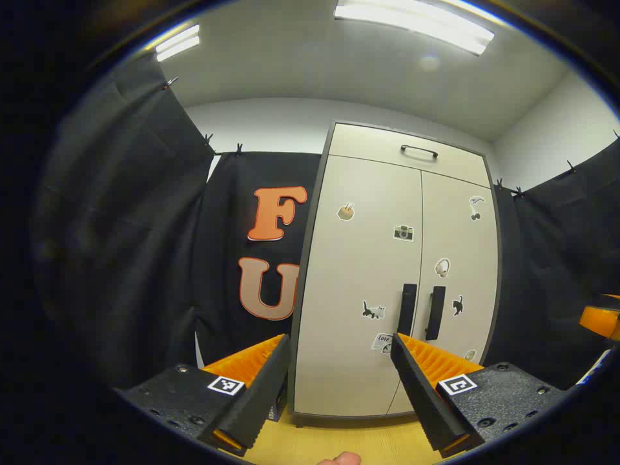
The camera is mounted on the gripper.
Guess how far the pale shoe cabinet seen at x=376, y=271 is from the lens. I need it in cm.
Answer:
About 42.2 cm.
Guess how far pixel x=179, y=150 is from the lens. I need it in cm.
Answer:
About 73.2 cm.
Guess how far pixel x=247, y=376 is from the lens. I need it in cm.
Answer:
About 8.1 cm.
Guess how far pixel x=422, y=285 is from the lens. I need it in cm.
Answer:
About 40.2 cm.
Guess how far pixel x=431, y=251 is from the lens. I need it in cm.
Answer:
About 42.0 cm.
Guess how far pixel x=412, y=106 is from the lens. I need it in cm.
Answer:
About 184.5 cm.
